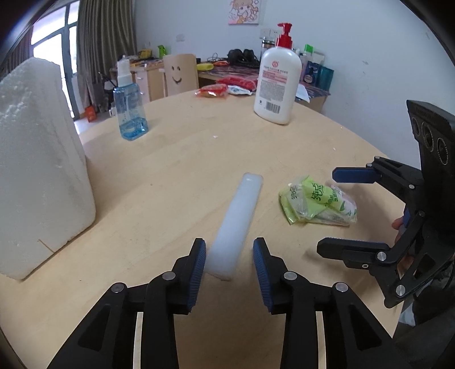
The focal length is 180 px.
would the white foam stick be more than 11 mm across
Yep
